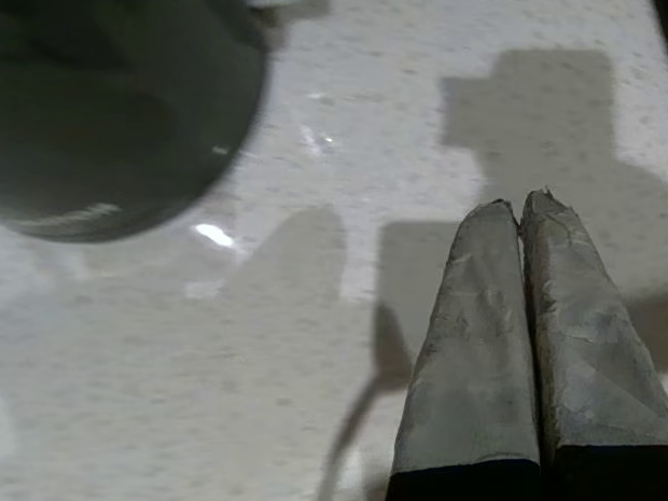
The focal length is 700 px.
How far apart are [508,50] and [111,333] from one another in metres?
0.192

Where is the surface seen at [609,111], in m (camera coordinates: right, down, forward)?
(0.111, -0.057, 0.271)

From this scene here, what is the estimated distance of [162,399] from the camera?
0.279 m

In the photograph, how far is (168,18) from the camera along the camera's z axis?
218 millimetres

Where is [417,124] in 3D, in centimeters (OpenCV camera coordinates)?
(3.4, -5.1, 28.2)

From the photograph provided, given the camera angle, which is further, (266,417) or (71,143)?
(266,417)

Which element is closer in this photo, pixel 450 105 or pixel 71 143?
pixel 71 143

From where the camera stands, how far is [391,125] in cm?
28.3

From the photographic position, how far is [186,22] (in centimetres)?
22.8

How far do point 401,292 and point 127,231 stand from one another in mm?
107

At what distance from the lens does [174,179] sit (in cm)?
26.9

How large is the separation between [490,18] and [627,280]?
0.397 feet

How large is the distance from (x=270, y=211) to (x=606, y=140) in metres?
0.137

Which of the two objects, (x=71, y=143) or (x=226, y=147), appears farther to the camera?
(x=226, y=147)

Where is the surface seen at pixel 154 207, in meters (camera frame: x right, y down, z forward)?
(-0.065, -0.016, 0.278)

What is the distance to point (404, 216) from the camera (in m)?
0.277

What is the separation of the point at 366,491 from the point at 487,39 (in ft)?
0.608

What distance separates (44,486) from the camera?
0.922 feet

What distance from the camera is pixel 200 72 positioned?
24.5 cm

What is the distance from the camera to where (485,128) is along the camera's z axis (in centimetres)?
27.7

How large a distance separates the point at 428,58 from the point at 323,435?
0.155 meters
